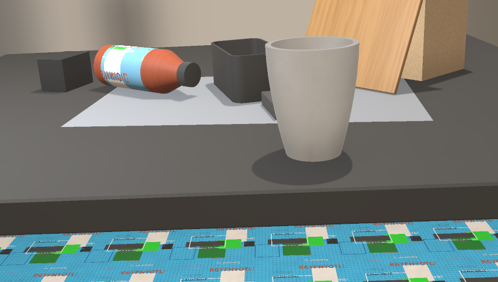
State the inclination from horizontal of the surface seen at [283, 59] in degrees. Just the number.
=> 88
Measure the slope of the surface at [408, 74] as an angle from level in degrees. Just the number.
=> 90
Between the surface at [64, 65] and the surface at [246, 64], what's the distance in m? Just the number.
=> 0.268
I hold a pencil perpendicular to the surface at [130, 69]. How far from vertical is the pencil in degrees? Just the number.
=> 80
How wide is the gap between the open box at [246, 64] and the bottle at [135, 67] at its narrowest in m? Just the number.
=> 0.026
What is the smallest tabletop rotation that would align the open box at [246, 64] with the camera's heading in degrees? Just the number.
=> 14
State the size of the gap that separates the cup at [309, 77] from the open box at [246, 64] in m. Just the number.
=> 0.155
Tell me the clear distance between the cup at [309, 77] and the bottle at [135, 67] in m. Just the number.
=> 0.214
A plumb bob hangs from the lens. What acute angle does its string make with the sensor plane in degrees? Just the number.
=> 18
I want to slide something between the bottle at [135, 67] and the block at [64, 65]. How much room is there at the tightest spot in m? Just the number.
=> 0.034
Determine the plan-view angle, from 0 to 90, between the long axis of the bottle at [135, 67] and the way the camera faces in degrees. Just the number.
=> 51
